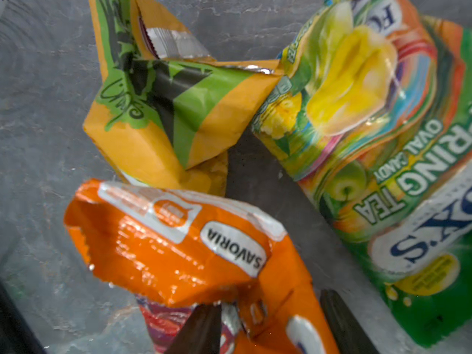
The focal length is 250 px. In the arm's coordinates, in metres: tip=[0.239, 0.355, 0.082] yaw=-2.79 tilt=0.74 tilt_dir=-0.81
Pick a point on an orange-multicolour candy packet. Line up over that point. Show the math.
Orange-multicolour candy packet: pixel (171, 248)
Where the gripper would land: (307, 269)
Offset right in the image ≈ -0.019 m
Offset up in the image ≈ 0.022 m
Image right, in the arm's axes = (cos(yaw), sin(yaw)) = (cos(-2.79), sin(-2.79)) = (-0.939, -0.344)
Image up, in the arm's axes = (-sin(yaw), cos(yaw)) = (0.344, -0.939)
Move = offset right × image right + offset up × image up = -0.019 × (-0.939, -0.344) + 0.022 × (0.344, -0.939) = (0.025, -0.014) m
New position = tip + move = (0.239, 0.355) + (0.025, -0.014) = (0.264, 0.341) m
Length of the move = √(0.025² + (-0.014)²) = 0.029 m
Already lined up (within 0.02 m)? 0.029 ≥ 0.02, so no
